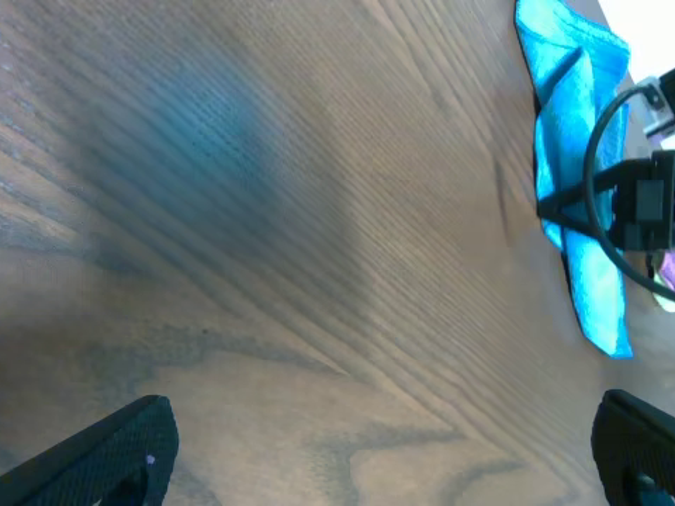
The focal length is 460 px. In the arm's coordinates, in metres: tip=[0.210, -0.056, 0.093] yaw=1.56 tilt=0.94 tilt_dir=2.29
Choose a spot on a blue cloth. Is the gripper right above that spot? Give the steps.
Blue cloth: at (577, 55)
Spot straight below the gripper: (170, 365)
Error right in the image ≈ 0.300 m
Error up in the image ≈ 0.232 m
Image right, in the arm's axes = (cos(yaw), sin(yaw)) = (cos(1.56), sin(1.56)) = (0.011, 1.000)
Image up, in the arm's axes = (-sin(yaw), cos(yaw)) = (-1.000, 0.011)
Move = error right · image right + error up · image up = 0.300 · (0.011, 1.000) + 0.232 · (-1.000, 0.011) = (-0.229, 0.303) m
Target = tip + move = (0.210, -0.056) + (-0.229, 0.303) = (-0.019, 0.247) m
Distance to move = √((-0.229)² + 0.303²) = 0.380 m
Lined up (within 0.02 m)? 0.380 ≥ 0.02, so no
